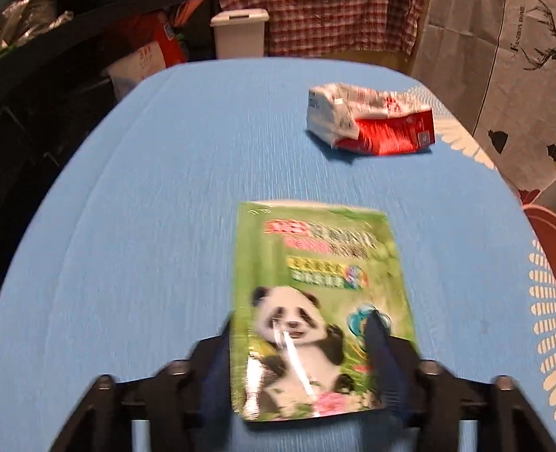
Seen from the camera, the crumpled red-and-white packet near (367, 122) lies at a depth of 22 cm.
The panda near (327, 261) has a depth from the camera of 12 cm.
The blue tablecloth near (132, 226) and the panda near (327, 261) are 13 cm apart.
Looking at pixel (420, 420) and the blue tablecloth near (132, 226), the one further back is the blue tablecloth near (132, 226).
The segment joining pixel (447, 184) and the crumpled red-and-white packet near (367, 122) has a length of 9 cm.
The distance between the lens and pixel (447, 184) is 20 cm.
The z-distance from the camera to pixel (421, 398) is 6 cm.
